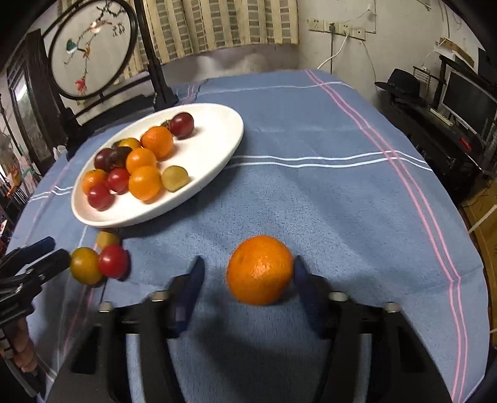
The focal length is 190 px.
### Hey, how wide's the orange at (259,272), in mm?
roughly 36 mm

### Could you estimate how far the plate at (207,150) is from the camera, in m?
roughly 0.227 m

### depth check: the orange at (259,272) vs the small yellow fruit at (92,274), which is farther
the small yellow fruit

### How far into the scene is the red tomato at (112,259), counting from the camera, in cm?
roughly 12.7 cm

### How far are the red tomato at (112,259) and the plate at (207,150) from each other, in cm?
roughly 16.6 cm

